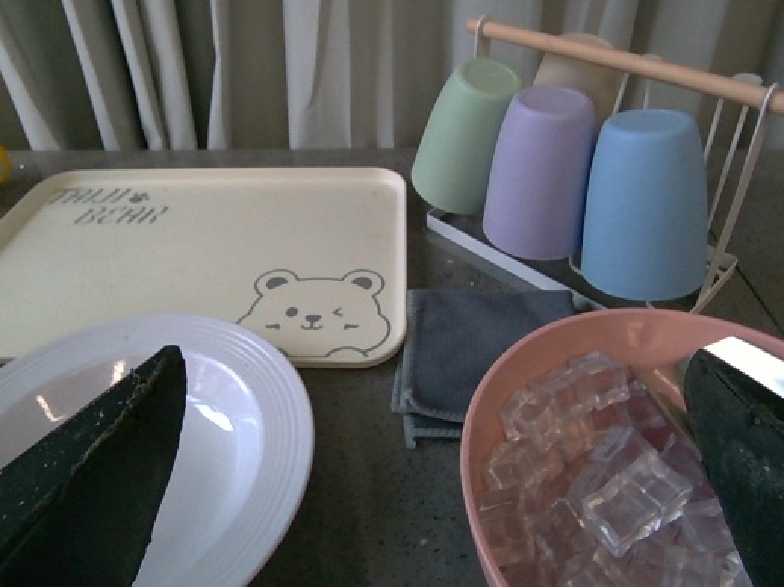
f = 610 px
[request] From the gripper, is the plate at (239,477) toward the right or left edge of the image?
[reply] left
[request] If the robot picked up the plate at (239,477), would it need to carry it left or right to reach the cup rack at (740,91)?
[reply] right
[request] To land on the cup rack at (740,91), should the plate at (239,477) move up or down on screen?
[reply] up
